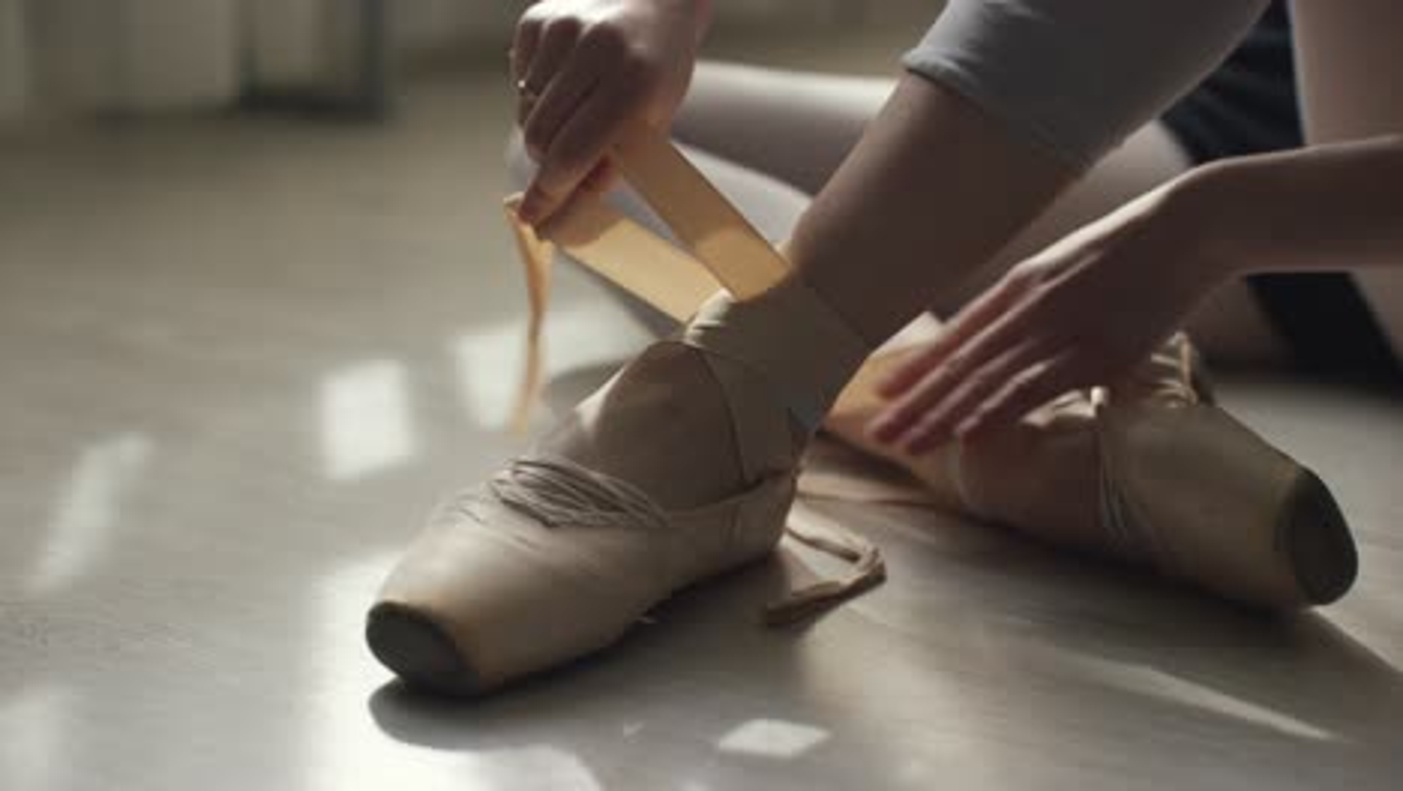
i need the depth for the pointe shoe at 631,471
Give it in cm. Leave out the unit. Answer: 114.2
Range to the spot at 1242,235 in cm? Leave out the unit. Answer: 118.1
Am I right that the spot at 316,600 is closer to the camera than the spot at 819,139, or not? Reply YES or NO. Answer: YES.
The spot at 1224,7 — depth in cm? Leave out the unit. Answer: 113.4
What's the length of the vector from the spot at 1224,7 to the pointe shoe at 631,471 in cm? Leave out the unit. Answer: 26.7
